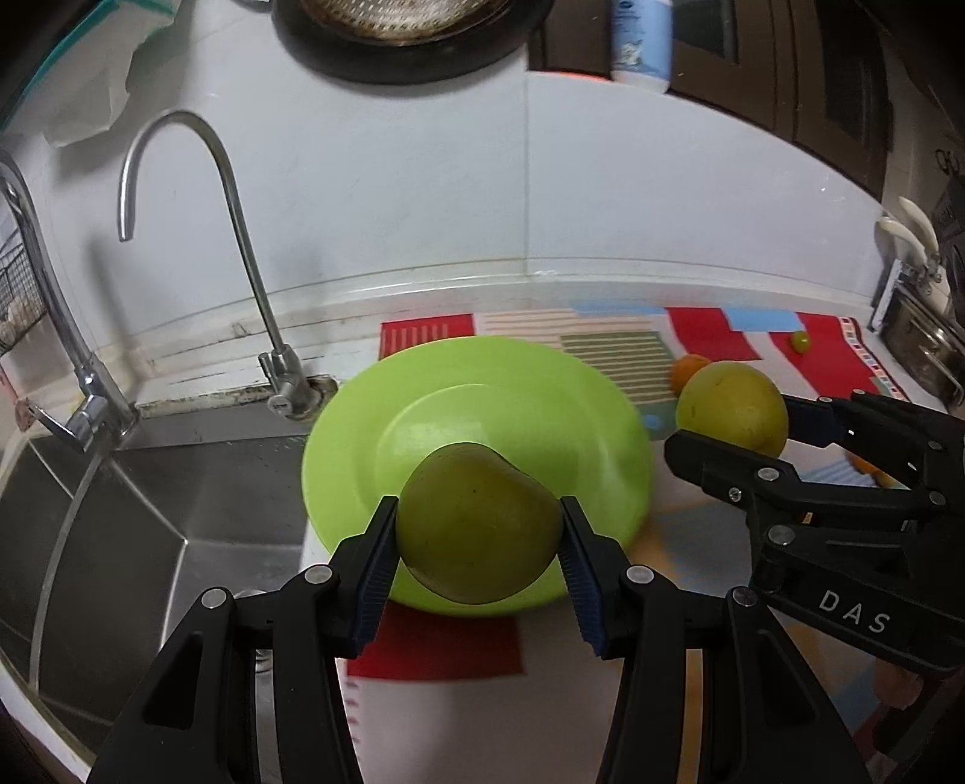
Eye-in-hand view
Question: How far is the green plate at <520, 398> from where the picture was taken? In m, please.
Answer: 0.268 m

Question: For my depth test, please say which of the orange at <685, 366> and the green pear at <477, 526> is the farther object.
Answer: The orange

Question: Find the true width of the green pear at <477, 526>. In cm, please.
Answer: 4.5 cm

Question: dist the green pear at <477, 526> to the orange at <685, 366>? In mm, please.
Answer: 247 mm

